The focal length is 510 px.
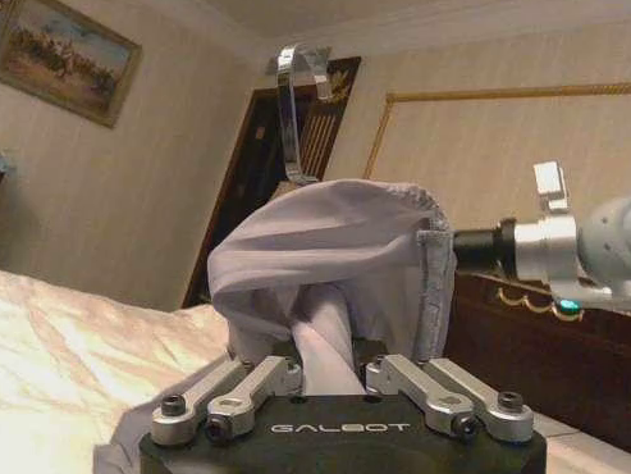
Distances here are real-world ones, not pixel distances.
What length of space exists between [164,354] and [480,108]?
76.77 inches

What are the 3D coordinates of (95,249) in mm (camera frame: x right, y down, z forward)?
(-1580, 87, 3548)

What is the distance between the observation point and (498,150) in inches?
93.20

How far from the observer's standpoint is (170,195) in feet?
12.634

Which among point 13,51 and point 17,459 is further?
point 13,51

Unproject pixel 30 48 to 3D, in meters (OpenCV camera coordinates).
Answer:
(-1.787, -1.182, 3.063)

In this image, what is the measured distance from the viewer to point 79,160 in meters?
3.376

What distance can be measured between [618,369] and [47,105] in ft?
11.110

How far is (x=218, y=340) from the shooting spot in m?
1.684

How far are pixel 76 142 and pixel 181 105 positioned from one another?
826mm

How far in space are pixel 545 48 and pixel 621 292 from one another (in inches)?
87.42

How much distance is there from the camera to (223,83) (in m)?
3.984

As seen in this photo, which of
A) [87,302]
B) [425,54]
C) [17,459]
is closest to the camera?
[17,459]

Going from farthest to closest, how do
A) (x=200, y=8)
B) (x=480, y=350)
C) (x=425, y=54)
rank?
(x=200, y=8) > (x=425, y=54) > (x=480, y=350)

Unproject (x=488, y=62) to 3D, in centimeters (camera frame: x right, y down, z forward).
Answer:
(86.2, -87.5, 254.3)

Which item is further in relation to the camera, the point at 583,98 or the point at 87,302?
the point at 583,98

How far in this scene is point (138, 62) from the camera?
3.517 metres

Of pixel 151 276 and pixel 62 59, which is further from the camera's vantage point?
pixel 151 276

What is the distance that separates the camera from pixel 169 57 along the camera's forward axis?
3.659 metres

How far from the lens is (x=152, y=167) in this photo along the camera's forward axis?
3721 millimetres

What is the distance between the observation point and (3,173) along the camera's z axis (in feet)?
8.812

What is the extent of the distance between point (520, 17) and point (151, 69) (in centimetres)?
245.4

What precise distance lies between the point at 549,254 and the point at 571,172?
183.3 centimetres
